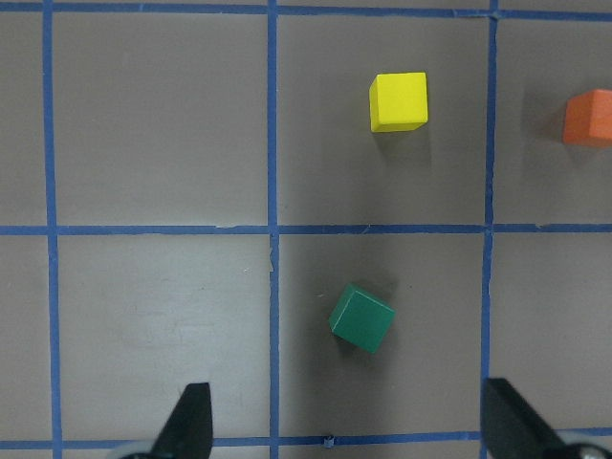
Give the horizontal offset in the image from the fingertips to the red block. Give it in mm. Answer in JSON. Use signs: + is left.
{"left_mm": -273}
Along the approach direction, how far is the red block past the fingertips? Give it in mm. Answer in JSON.
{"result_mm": 314}
In the wrist-mounted camera's picture, how far above or below the tool's aim does the red block appear? Give it in mm. Answer in JSON. Positive means up.
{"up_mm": 129}
